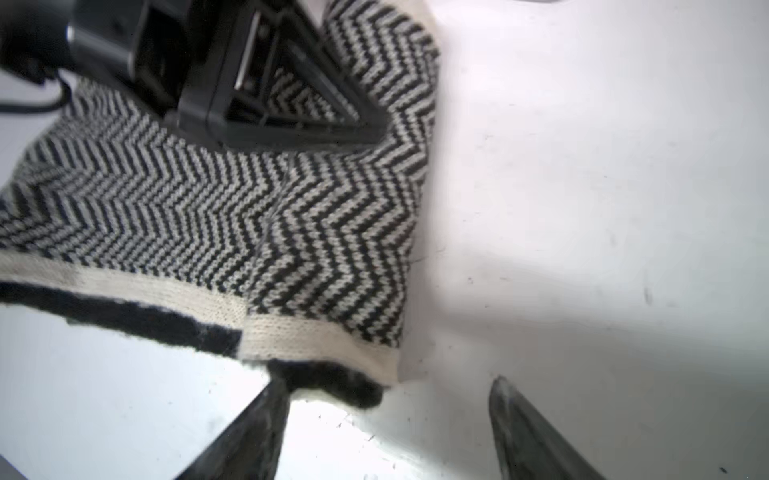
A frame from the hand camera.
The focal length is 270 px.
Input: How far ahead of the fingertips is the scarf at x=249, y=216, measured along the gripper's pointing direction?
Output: Approx. 97 millimetres
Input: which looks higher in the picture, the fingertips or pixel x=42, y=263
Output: Pixel x=42, y=263
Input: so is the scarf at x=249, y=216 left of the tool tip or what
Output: Yes
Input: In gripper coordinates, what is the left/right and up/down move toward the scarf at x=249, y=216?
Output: Left 88 millimetres, up 22 millimetres
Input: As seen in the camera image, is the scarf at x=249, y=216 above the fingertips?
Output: Yes
